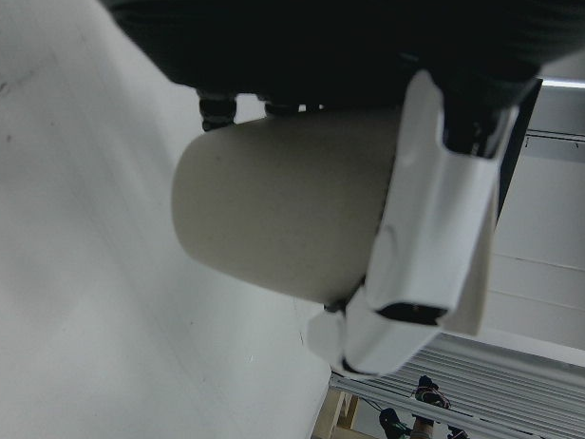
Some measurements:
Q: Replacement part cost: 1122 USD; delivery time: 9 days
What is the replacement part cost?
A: 1122 USD
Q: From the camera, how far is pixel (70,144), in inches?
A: 10.3 inches.
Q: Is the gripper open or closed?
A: Closed around an object
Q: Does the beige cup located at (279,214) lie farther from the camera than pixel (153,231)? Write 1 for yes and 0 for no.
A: 0
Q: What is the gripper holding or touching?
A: It is holding a smooth, rounded beige object that looks like a cup.
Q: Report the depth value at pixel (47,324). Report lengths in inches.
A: 10.5 inches.
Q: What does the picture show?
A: A close-up of a black and white robotic hand with a smooth beige, cup-like object over a pale surface.
